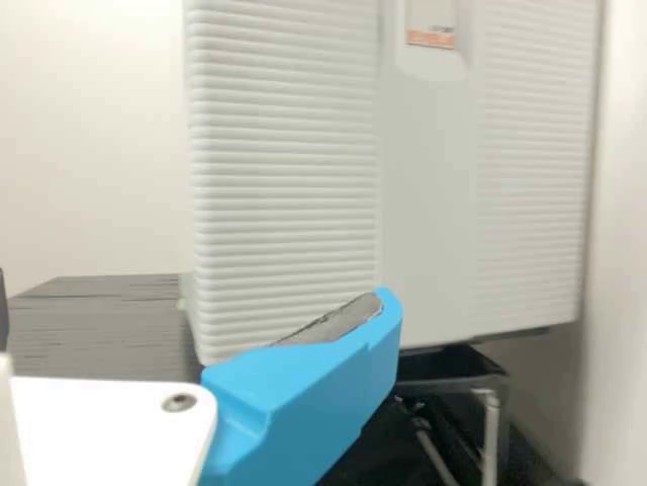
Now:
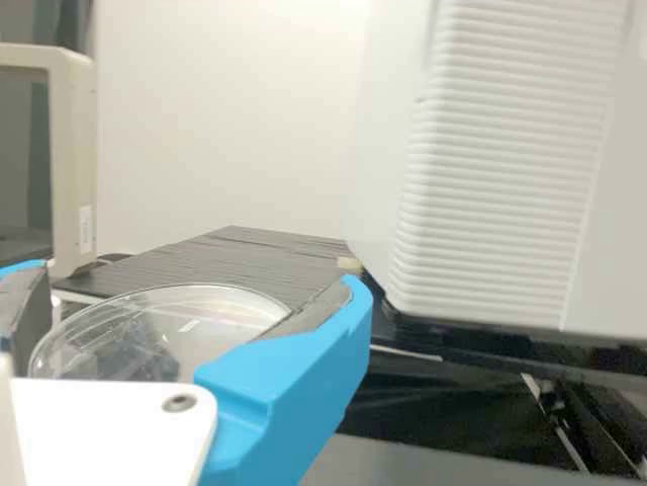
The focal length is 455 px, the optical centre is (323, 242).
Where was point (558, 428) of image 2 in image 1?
[419, 431]
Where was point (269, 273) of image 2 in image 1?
[86, 335]
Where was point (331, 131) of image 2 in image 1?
[161, 159]
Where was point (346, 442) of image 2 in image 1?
out of view
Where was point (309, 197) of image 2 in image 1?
[149, 233]
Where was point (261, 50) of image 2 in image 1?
[65, 78]
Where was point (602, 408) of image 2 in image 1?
[444, 405]
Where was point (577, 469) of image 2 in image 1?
[435, 470]
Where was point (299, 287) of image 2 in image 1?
[120, 345]
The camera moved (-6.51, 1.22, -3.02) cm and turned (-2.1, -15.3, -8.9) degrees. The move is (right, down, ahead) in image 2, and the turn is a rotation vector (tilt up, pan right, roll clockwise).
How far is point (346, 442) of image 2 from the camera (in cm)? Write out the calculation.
Same point in image 1: out of view, so can't triangulate
Depth ≈ 23.9 cm
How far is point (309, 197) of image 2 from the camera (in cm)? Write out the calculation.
Same point in image 1: (149, 233)
Lens distortion: small
Corrected for the turn = (149, 233) rotated by (2.1, 15.3, 8.9) degrees = (282, 201)
Parallax in x = 282 − 309 = -27 px
Pixels from centre = 282 − 323 = -41 px
Depth = (focal length × move right − pixels from centre × move ahead) ÷ parallax = (455 × (-6.51) − (-41) × (-3.02)) ÷ (-27) = (-2962.05 − 123.82) ÷ (-27) = -3085.87 ÷ (-27) = 114.3 cm
